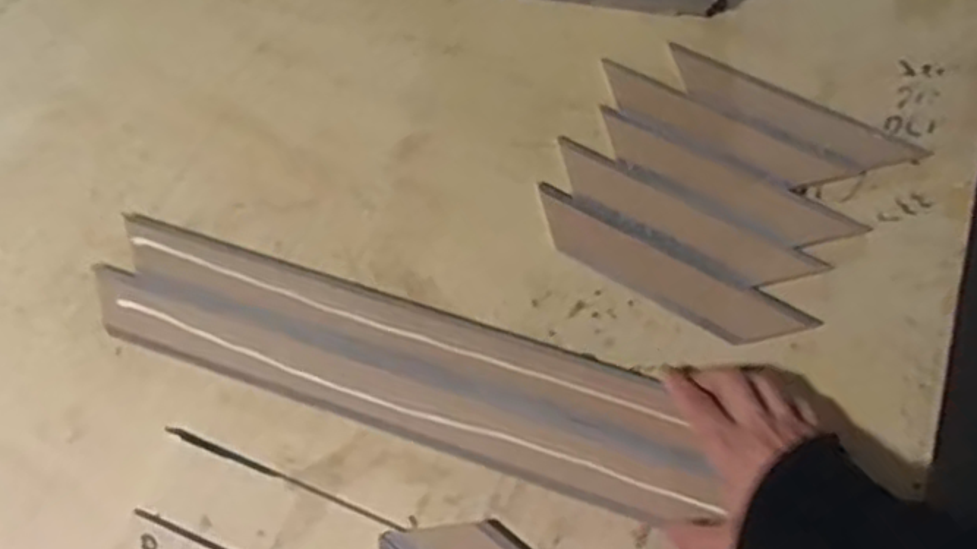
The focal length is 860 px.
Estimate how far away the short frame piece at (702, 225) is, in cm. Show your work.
Edge pixels: (559, 139), (823, 271)
True span ≈ 22.6 cm
Span in pixels = √((823 - 559)² + (271 - 139)²) = 295 px
Distance from the camera = focal length × true span / span in pixels = 860 × 22.6 / 295 = 65.9 cm
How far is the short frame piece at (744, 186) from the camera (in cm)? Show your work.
Edge pixels: (601, 112), (864, 231)
True span ≈ 22.3 cm
Span in pixels = √((864 - 601)² + (231 - 112)²) = 289 px
Distance from the camera = focal length × true span / span in pixels = 860 × 22.3 / 289 = 66.4 cm
